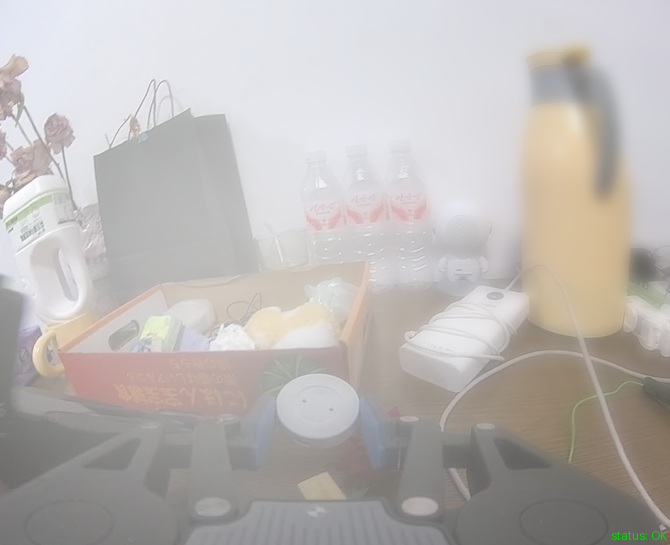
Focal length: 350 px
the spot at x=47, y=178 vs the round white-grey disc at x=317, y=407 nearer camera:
The round white-grey disc at x=317, y=407
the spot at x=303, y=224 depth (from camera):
58.7 cm
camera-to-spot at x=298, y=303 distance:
47.4 cm
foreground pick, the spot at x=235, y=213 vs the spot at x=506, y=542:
The spot at x=506, y=542
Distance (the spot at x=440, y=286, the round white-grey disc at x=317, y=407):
41.9 cm
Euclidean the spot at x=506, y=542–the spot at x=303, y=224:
56.8 cm
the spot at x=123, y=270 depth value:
55.1 cm
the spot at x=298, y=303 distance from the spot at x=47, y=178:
41.9 cm
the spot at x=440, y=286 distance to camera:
51.4 cm
